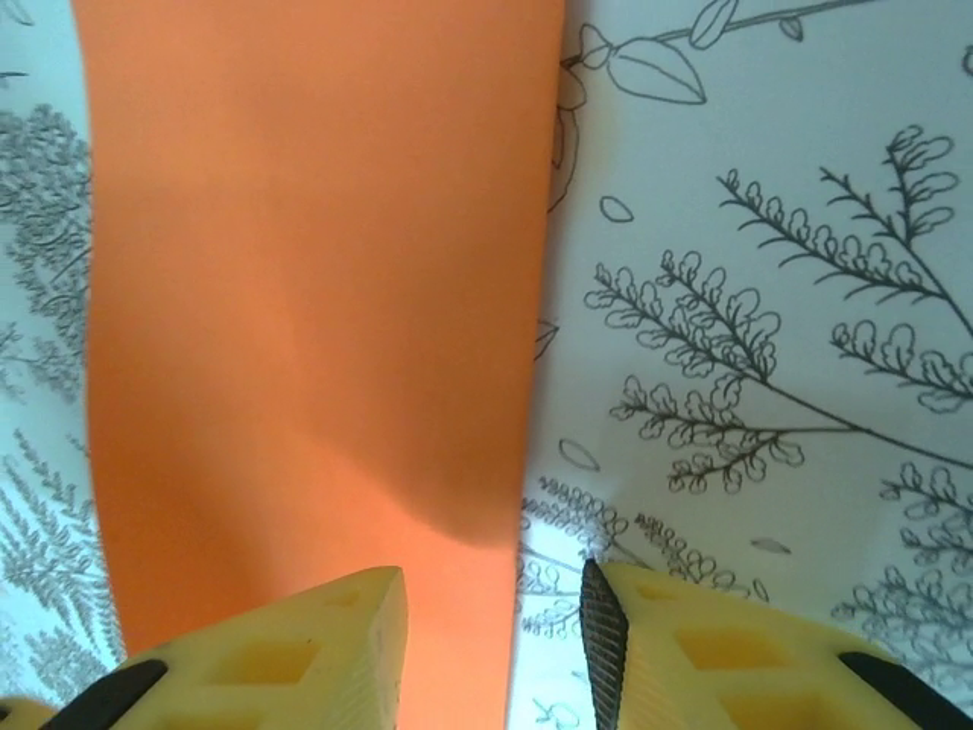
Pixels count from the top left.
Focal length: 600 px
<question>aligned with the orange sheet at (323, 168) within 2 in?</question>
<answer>No.</answer>
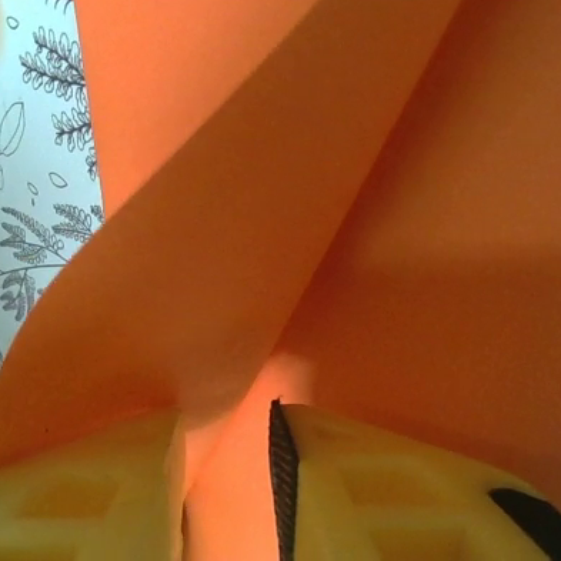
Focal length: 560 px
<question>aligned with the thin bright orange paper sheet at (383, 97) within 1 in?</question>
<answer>No.</answer>
